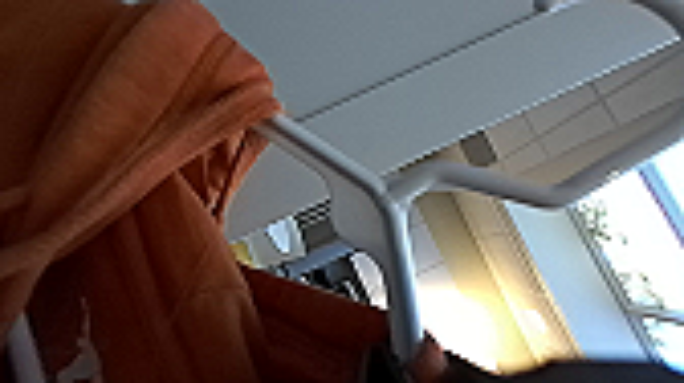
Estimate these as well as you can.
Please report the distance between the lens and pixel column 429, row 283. about 335.9 cm
